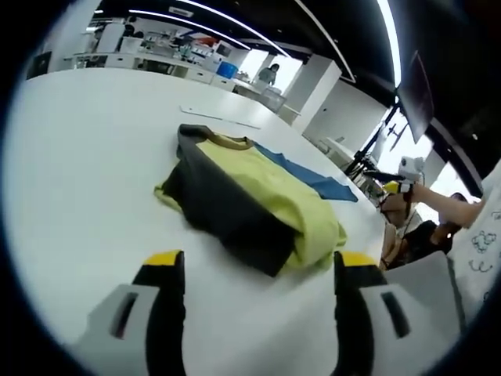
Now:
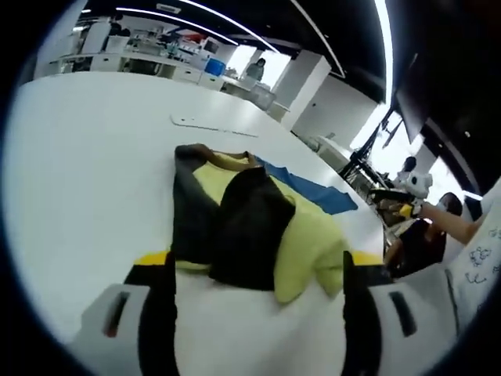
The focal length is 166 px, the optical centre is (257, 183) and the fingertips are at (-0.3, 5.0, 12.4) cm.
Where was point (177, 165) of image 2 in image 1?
[179, 140]
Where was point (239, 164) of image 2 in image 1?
[236, 144]
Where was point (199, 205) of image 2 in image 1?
[197, 171]
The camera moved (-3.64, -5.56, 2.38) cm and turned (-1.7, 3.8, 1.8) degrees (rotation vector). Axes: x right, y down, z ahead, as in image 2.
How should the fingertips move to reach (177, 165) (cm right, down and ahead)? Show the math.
Match in image 1: (179, 140)
Lens distortion: too large to triangulate
Estimated depth ≈ 21.4 cm
Right of the camera ≈ -11.4 cm
Down from the camera ≈ -2.6 cm
Offset = (right, down, depth) − fingertips = (-11.4, -2.6, 21.4) − (-0.3, 5.0, 12.4) = (-11.1, -7.6, 9.0) cm
If I closed now, would that point be between the fingertips? no
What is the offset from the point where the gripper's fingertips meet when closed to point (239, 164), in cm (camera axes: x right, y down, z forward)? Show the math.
Match in image 1: (236, 144)
Lens distortion: small
With the camera's turn undone = (236, 144) rotated by (1.7, -3.8, -1.8) degrees = (223, 139)
Parallax in y = 139 − 164 = -25 px
Pixels from centre = 139 − 183 = -44 px
Depth = (focal length × move down − pixels from centre × move ahead) ÷ parallax = (166 × (-5.56) − (-44) × 2.38) ÷ (-25) = (-922.96 − (-104.72)) ÷ (-25) = -818.24 ÷ (-25) = 32.7 cm
Right of the camera ≈ -3.6 cm
Down from the camera ≈ -3.9 cm
Offset = (right, down, depth) − fingertips = (-3.6, -3.9, 32.7) − (-0.3, 5.0, 12.4) = (-3.3, -8.9, 20.3) cm
If I closed now, would that point be between the fingertips? no
